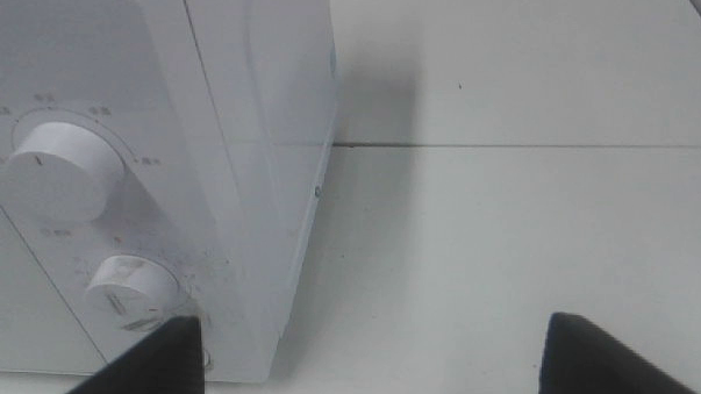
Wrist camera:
Operator check: the round button at (63, 173) left or right of TCP?

left

Looking down the gripper's axis, how far ahead of the tips is the round button at (63, 173), in m? Just the number.

0.102

